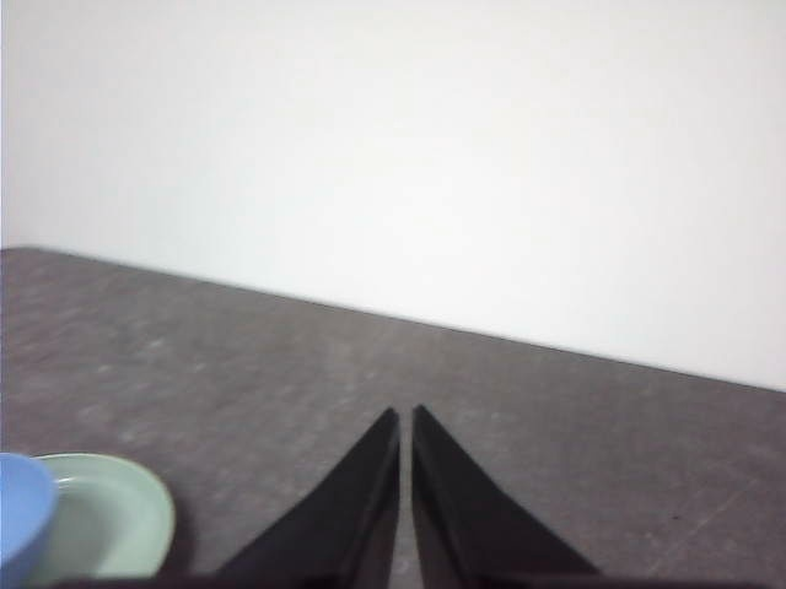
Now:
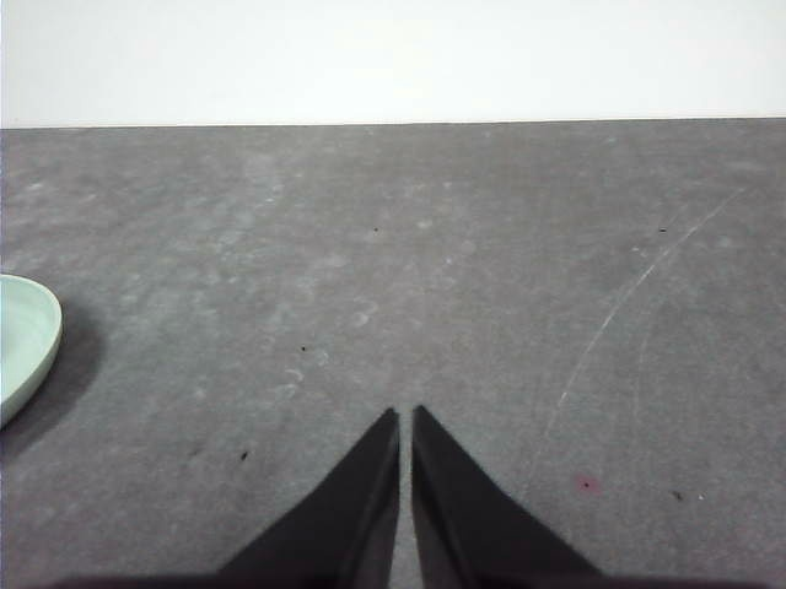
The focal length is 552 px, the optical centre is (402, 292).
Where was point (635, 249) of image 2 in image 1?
[650, 538]
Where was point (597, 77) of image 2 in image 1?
[644, 329]
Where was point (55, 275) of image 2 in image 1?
[163, 455]
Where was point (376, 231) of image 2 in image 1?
hidden
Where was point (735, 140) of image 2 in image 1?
[763, 418]
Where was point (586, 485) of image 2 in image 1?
out of view
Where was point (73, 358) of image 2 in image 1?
[170, 556]
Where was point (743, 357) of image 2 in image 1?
out of view
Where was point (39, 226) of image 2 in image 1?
[155, 393]
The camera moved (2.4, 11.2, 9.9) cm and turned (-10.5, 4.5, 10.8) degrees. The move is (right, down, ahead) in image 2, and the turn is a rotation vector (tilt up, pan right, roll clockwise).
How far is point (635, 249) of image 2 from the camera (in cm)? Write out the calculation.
In image 1: (650, 538)
Lens distortion: small
With the camera's turn undone = (650, 538) rotated by (10.5, -4.5, -10.8) degrees = (617, 378)
Shift in y = 378 - 249 = 129 px
Pixels from centre = 378 - 292 = 86 px
Depth = (focal length · move down - pixels from centre · move ahead) / shift = (552 · 11.2 - 86 · 9.9) / 129 = (6182.4 - 851.4) / 129 = 5331 / 129 = 41.3 cm
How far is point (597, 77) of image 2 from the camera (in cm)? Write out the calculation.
In image 1: (644, 329)
Lens distortion: small
With the camera's turn undone = (644, 329) rotated by (10.5, -4.5, -10.8) degrees = (590, 187)
Shift in y = 187 - 77 = 110 px
Pixels from centre = 187 - 292 = -105 px
Depth = (focal length · move down - pixels from centre · move ahead) / shift = (552 · 11.2 - (-105) · 9.9) / 110 = (6182.4 - (-1039.5)) / 110 = 7221.9 / 110 = 65.7 cm
